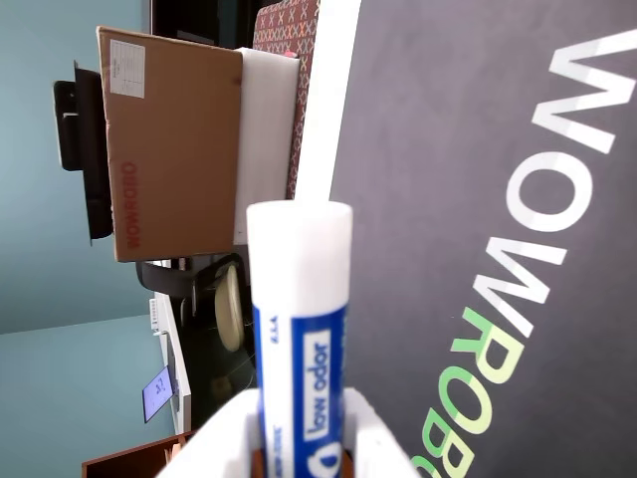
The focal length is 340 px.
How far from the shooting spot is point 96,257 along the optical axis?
2.819 metres

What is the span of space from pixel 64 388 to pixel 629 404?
3115 millimetres

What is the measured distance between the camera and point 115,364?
8.825 ft

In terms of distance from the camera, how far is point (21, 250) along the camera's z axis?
2.550 m

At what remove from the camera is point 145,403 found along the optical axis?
6.988ft

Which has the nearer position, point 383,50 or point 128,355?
point 383,50

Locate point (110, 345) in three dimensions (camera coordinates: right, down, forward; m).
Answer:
(-1.694, 0.829, 2.855)

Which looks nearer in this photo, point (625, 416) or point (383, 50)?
point (625, 416)

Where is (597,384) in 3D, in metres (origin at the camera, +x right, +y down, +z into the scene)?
(0.127, 0.064, 0.156)

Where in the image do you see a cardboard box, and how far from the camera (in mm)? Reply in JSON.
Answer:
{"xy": [169, 149], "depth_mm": 659}

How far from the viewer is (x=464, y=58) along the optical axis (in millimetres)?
209

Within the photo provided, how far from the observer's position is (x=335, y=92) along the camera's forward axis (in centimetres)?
33.6

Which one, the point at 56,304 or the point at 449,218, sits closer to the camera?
the point at 449,218

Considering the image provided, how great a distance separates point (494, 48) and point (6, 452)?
293.3cm

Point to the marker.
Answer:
(299, 298)

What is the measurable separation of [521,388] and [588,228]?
9.2cm

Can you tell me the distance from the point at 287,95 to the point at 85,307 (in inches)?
119.81

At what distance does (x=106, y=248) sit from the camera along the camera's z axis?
2.826 meters

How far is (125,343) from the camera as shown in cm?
290.6
